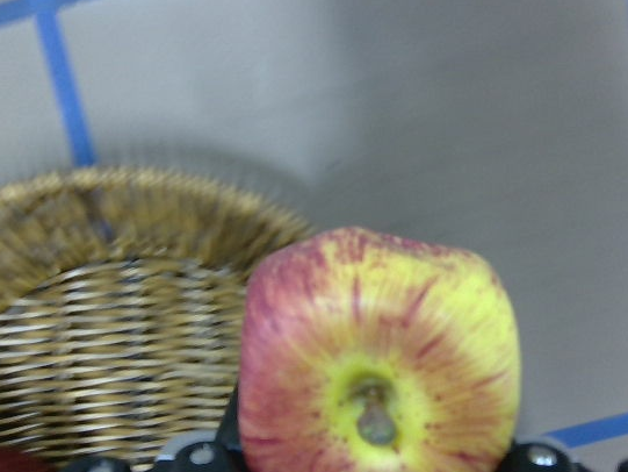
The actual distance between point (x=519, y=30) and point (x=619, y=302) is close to 130 mm.
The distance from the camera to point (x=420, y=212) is 244 mm.
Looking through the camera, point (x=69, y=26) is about 235 mm away.
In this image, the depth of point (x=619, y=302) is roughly 248 mm.
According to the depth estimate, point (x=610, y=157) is 239 mm from the camera.
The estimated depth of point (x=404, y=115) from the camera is 238 mm.
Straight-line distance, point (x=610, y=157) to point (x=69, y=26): 245 mm.
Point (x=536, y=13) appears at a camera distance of 232 mm.
